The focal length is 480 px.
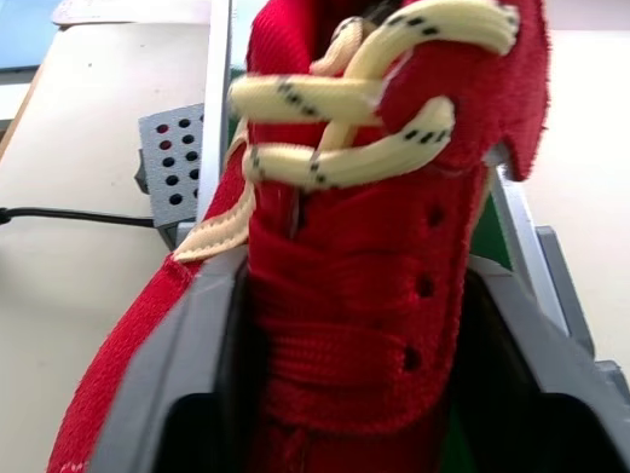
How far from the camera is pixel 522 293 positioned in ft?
0.24

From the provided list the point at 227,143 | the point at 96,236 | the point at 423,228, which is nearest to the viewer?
the point at 423,228

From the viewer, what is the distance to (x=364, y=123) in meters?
0.07

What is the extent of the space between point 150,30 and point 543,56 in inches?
11.23

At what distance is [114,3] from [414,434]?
33.9 centimetres

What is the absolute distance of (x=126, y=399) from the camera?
0.199 ft

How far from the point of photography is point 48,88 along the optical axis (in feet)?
0.92

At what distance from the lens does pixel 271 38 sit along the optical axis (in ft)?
0.26

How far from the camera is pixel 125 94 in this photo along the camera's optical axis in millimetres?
271

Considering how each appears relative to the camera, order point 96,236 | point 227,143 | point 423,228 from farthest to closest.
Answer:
point 96,236
point 227,143
point 423,228

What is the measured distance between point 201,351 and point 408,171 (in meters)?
0.04

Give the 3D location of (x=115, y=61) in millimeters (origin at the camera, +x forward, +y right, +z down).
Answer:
(287, -120, -106)

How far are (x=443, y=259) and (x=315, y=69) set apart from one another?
35 millimetres

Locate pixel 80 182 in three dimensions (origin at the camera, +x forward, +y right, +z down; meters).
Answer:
(0.241, -0.119, -0.028)

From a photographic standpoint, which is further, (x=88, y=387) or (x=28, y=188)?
(x=28, y=188)

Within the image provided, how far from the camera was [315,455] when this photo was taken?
0.230 feet

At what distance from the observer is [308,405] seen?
7.0cm

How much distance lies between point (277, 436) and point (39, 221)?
0.681 ft

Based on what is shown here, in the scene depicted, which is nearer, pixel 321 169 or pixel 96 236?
pixel 321 169

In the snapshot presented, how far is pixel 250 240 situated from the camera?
8.0cm

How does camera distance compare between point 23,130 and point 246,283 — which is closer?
point 246,283

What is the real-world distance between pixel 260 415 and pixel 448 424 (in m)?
0.03

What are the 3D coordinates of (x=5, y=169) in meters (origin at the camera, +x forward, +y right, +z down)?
(0.249, -0.163, -0.035)
